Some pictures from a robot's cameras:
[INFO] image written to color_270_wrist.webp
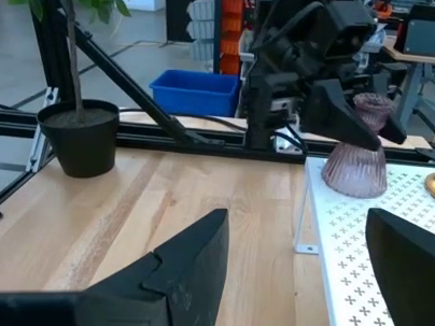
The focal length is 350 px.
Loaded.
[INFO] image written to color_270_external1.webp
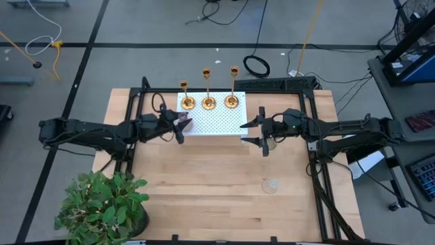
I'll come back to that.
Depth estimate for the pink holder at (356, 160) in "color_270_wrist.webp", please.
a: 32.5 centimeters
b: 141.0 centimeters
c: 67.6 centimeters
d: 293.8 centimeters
a: 32.5 centimeters
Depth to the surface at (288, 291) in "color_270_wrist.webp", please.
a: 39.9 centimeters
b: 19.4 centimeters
a: 39.9 centimeters
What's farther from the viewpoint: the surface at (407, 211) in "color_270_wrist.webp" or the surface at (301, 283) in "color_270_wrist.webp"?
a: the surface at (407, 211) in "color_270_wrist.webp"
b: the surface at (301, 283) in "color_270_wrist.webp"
b: the surface at (301, 283) in "color_270_wrist.webp"
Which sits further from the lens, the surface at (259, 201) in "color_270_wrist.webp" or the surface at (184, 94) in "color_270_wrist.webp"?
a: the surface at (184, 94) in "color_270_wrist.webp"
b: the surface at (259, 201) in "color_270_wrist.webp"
a: the surface at (184, 94) in "color_270_wrist.webp"
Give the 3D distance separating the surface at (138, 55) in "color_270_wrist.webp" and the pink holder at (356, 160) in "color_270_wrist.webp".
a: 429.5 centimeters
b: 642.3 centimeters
a: 429.5 centimeters
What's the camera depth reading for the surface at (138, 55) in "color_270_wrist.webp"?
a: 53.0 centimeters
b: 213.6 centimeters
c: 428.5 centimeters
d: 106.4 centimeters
c: 428.5 centimeters
